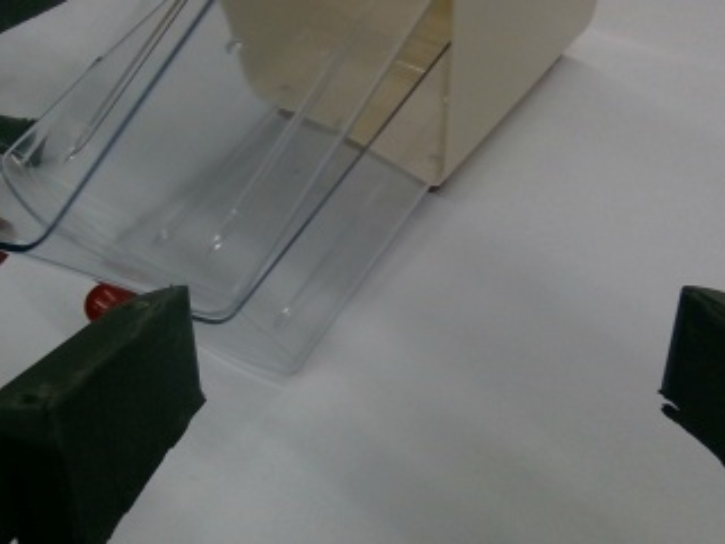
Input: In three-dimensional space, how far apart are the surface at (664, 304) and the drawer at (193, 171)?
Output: ~23.2 cm
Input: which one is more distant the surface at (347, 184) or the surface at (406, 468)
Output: the surface at (347, 184)
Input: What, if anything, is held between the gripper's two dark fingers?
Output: Nothing is held between the gripper's fingers.
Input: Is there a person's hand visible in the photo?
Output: No, there isn't.
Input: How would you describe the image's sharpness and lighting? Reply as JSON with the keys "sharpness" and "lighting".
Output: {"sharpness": "slightly soft", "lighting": "dim and diffuse"}
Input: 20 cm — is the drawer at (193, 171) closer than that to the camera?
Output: nope
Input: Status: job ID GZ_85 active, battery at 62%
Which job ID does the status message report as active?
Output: GZ_85
